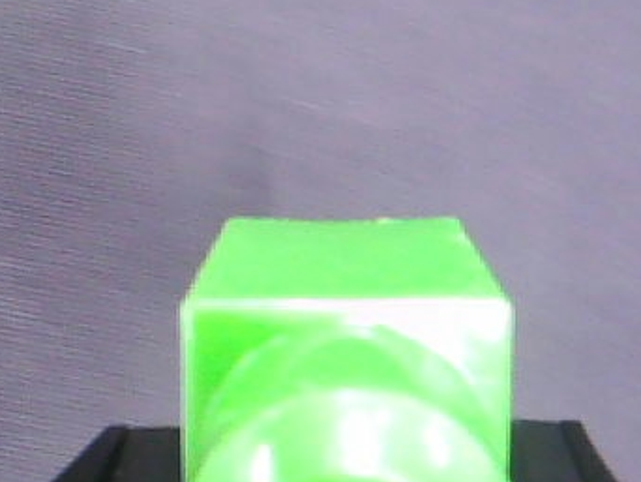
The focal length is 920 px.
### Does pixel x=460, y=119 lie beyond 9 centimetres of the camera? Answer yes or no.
Yes

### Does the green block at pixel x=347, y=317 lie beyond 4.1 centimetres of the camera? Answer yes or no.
Yes

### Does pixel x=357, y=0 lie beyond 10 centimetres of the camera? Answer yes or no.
Yes

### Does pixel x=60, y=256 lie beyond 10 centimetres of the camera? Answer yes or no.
Yes

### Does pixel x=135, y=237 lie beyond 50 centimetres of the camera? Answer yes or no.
No

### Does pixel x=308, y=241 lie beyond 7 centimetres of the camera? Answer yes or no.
Yes

